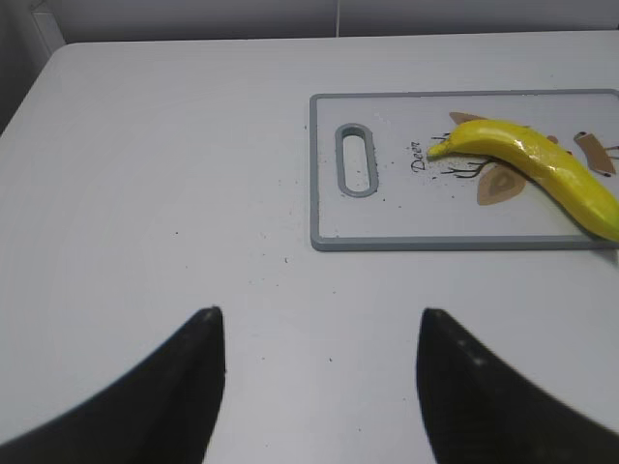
(1) How far should I advance the hand so its fingertips are level with the cutting board at column 387, row 237?
Solution: 11.5 in
(2) In this picture, the cutting board at column 387, row 237 is left of the gripper or right?
Solution: Right
